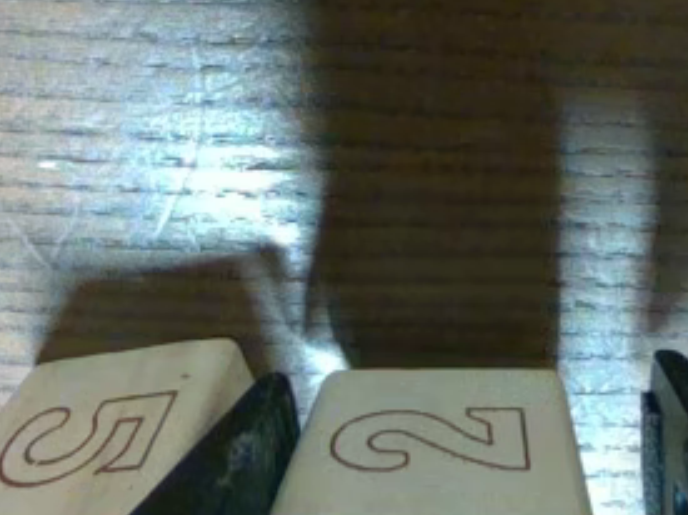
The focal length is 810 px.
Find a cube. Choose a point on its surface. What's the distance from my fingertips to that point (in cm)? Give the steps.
Where the fingertips would meet: at (450, 436), depth ~ 9.5 cm
Cube: at (436, 491), depth ~ 8.1 cm
Forward = object depth - fingertip depth = 8.1 - 9.5 = -1.4 cm
Right of the fingertips ~ -0.1 cm
Down from the fingertips ~ 0.0 cm
Straight-line distance = sqrt(forward**2 + right**2 + down**2) = sqrt((-1.4)**2 + (-0.1)**2 + 0.0**2) = 1.4 cm
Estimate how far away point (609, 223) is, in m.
0.098
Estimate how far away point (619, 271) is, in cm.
10.0
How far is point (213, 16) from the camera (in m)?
0.089
